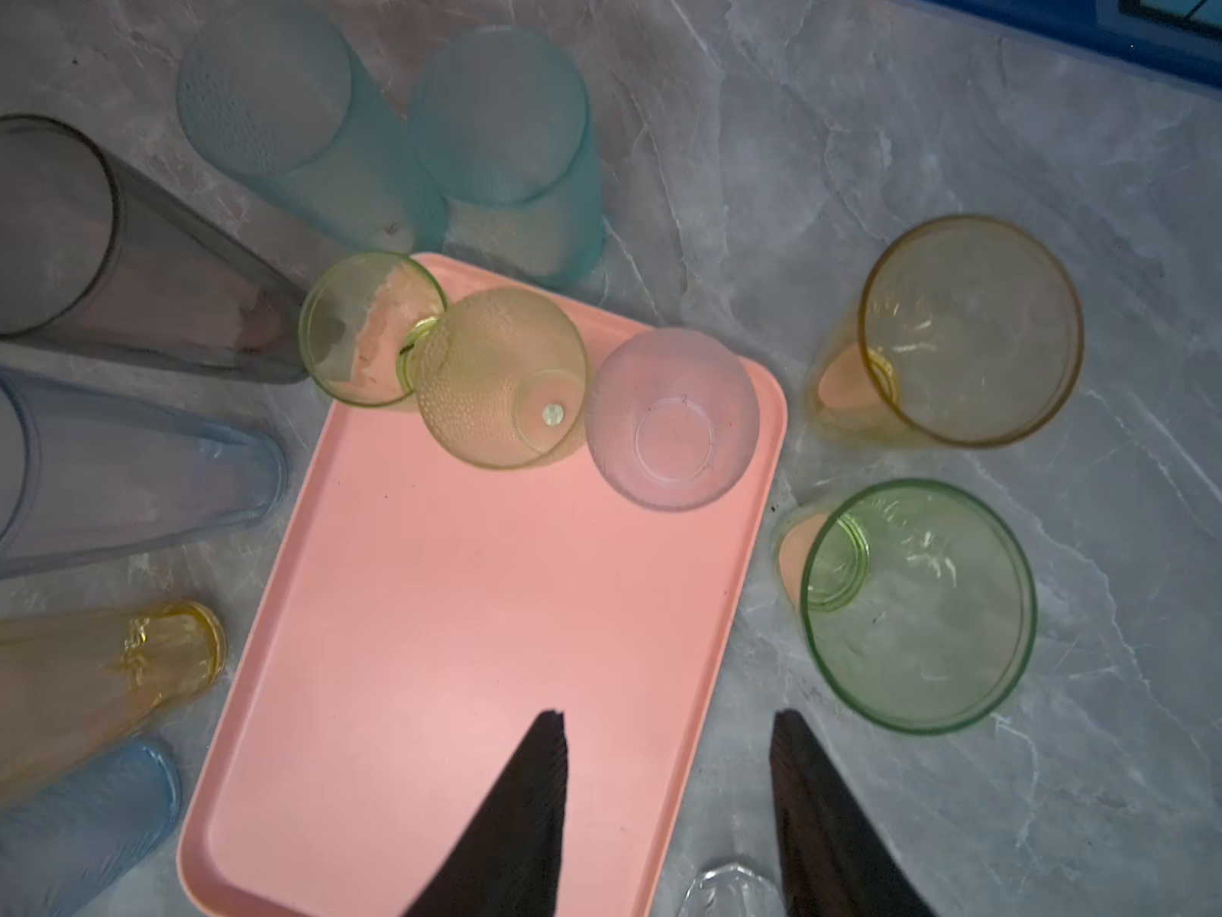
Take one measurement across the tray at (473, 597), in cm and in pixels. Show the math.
Actual size: about 27.4 cm
Edges: (271, 576), (708, 703)
Apparent size = sqrt((708 - 271)^2 + (703 - 576)^2) = 455 px
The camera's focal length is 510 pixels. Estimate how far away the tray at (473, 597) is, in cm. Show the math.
Distance = focal length * actual size / apparent size = 510 * 27.4 / 455 = 30.7 cm
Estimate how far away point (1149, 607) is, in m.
0.32
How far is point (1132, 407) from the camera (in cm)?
33.0
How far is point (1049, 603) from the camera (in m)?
0.32
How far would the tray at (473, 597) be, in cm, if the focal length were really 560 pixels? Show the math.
Distance = focal length * actual size / apparent size = 560 * 27.4 / 455 = 33.7 cm
